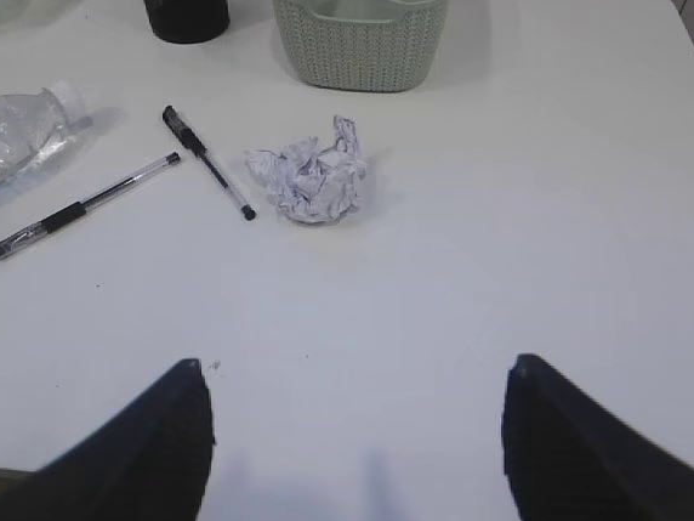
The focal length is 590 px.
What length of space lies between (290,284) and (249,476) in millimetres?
130

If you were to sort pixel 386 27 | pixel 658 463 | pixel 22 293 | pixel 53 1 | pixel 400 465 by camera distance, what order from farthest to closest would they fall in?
pixel 53 1
pixel 386 27
pixel 22 293
pixel 400 465
pixel 658 463

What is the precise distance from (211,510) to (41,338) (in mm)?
163

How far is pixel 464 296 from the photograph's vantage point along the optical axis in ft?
1.326

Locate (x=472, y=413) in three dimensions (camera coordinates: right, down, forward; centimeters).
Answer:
(7.4, 9.0, 35.3)

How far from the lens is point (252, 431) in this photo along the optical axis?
349 mm

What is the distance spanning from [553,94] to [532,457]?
49.9 cm

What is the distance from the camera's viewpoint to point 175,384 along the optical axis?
0.342ft

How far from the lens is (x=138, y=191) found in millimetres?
469

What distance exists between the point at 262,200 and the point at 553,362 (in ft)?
0.791

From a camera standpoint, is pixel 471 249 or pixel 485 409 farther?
pixel 471 249

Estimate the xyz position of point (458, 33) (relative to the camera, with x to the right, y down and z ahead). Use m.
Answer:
(0.113, -0.231, 0.602)

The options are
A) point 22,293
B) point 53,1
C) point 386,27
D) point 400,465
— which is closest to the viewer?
point 400,465

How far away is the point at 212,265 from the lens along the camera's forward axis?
424mm

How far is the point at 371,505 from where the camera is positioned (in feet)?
1.058

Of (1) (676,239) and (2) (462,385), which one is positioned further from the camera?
(1) (676,239)

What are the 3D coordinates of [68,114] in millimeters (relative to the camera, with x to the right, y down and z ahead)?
(-224, -118, 486)

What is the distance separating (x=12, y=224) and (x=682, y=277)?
483 mm

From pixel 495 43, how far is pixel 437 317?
0.333 meters

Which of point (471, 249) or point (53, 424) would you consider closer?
point (53, 424)

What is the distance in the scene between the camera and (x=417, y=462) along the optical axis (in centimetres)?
33.7

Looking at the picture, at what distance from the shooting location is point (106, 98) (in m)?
0.542

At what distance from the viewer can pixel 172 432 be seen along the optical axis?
9.8 cm
